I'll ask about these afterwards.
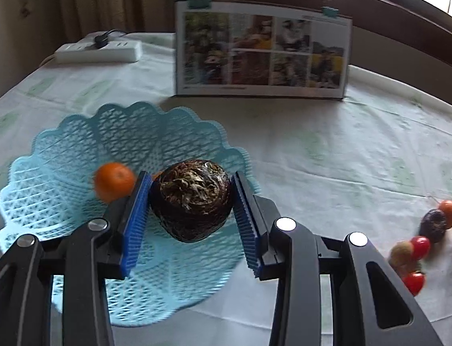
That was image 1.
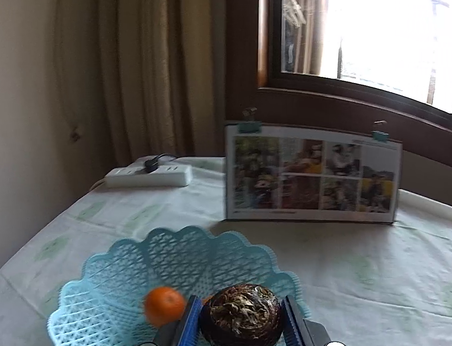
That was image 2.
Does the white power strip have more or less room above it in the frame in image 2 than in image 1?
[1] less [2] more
[2] more
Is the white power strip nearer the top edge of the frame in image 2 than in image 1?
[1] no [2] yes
[1] no
